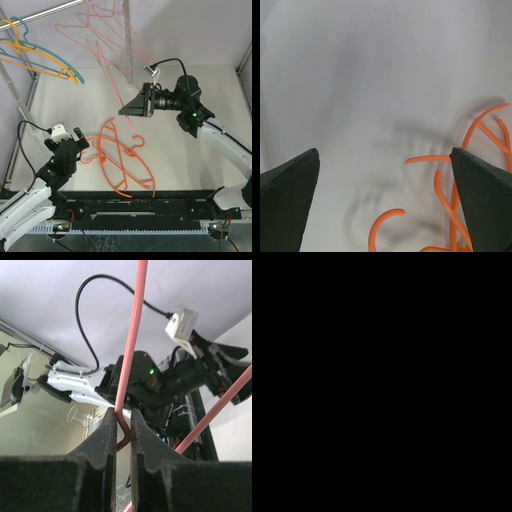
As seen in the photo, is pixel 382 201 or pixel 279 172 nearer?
pixel 279 172

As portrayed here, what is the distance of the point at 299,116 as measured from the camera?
273 mm

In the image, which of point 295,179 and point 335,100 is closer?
point 295,179

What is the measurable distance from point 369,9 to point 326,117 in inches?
7.90

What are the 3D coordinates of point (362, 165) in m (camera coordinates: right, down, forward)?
(-0.028, 0.046, 0.264)

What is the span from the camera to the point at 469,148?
0.969ft

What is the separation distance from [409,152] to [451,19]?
0.834ft

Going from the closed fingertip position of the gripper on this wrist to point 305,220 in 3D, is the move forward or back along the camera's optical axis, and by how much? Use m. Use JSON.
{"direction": "back", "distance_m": 0.024}

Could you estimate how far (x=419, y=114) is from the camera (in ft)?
0.994

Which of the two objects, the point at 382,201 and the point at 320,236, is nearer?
the point at 320,236

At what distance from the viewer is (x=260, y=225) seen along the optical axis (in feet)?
0.264

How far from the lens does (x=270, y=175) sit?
98 millimetres

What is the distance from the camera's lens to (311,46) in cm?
31.5

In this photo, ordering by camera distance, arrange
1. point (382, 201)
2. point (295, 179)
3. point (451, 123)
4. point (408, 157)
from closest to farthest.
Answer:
point (295, 179) < point (382, 201) < point (408, 157) < point (451, 123)

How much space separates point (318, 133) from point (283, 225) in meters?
0.179

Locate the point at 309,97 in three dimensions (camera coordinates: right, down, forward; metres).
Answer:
(-0.096, -0.036, 0.285)

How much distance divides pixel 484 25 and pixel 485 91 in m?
0.140

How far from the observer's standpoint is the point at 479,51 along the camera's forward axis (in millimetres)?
368

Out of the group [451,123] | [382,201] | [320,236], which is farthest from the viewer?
[451,123]

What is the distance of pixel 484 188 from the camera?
0.327 feet

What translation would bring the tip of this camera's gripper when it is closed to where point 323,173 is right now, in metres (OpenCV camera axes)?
(-0.070, 0.035, 0.103)

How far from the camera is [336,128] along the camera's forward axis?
0.276 metres

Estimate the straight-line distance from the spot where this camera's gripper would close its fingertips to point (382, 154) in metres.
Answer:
0.125

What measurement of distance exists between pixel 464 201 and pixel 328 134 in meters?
0.187

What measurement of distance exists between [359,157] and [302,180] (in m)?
0.147

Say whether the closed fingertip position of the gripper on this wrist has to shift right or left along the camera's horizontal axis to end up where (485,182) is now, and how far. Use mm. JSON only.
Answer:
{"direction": "right", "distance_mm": 44}

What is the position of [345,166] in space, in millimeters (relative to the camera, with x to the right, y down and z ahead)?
(-47, 46, 260)
